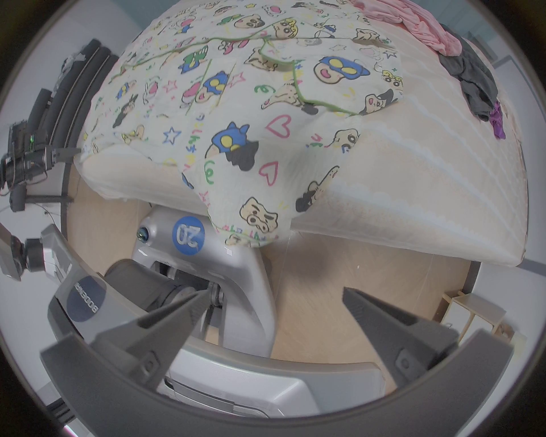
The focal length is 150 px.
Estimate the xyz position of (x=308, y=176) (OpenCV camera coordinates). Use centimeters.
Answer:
(3.3, -3.9, 13.2)

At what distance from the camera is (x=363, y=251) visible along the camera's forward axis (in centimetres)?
55.2

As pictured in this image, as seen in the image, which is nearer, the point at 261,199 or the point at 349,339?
the point at 261,199

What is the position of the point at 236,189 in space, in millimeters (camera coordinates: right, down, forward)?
(-36, -30, 146)

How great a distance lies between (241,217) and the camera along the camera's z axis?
16.8 cm

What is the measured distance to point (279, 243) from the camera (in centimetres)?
57.4

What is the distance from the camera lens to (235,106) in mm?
123

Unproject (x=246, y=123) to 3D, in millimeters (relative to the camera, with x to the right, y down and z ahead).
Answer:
(-24, -87, 120)

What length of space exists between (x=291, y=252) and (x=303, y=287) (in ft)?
0.525

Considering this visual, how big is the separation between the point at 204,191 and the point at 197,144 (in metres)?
0.050

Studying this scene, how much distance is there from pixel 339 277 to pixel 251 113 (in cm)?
63.4

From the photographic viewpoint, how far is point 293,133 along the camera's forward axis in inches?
4.50

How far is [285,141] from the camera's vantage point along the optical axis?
0.385ft

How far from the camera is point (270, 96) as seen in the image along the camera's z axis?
4.73 inches

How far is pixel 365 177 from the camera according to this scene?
134mm

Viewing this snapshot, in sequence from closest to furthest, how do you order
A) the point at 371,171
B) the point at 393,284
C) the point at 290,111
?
the point at 290,111, the point at 371,171, the point at 393,284

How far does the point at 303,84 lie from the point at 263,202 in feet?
0.402

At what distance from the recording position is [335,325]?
0.560 metres

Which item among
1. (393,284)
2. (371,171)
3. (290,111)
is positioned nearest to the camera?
(290,111)

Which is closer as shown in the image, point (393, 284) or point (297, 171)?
point (297, 171)

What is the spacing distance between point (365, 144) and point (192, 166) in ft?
0.600

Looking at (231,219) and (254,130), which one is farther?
(231,219)
